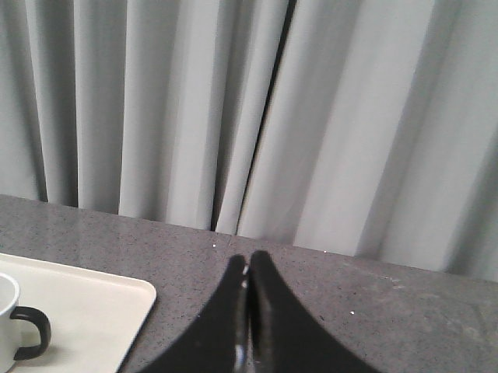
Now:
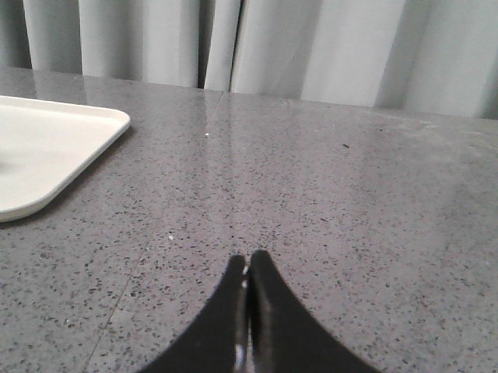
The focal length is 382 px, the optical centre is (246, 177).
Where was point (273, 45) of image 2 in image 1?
[273, 203]
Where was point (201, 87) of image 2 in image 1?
[214, 227]
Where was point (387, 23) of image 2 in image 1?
[365, 197]
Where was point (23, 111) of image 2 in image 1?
[76, 276]
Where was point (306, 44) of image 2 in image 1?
[301, 200]
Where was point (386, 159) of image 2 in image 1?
[352, 336]
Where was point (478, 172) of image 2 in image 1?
[422, 355]
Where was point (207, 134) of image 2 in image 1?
hidden
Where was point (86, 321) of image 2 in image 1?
out of view
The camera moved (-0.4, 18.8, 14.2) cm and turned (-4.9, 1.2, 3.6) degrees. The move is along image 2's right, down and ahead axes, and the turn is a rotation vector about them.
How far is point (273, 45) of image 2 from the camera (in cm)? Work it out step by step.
Same point in image 1: (273, 203)
Lens distortion: small
Corrected for the turn = (273, 203) rotated by (4.9, -1.2, -3.6) degrees = (265, 169)
Parallax in y = 169 - 45 = 124 px
Pixels from centre = 169 - 177 = -8 px
Depth = (focal length * move down - pixels from centre * move ahead) / parallax = (382 * 18.8 - (-8) * 14.2) / 124 = (7181.6 - (-113.6)) / 124 = 7295.2 / 124 = 58.8 cm
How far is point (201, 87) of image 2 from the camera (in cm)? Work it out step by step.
Same point in image 1: (214, 227)
Lens distortion: small
Corrected for the turn = (214, 227) rotated by (4.9, -1.2, -3.6) degrees = (208, 196)
Parallax in y = 196 - 87 = 109 px
Pixels from centre = 196 - 177 = 19 px
Depth = (focal length * move down - pixels from centre * move ahead) / parallax = (382 * 18.8 - 19 * 14.2) / 109 = (7181.6 - 269.8) / 109 = 6911.8 / 109 = 63.4 cm
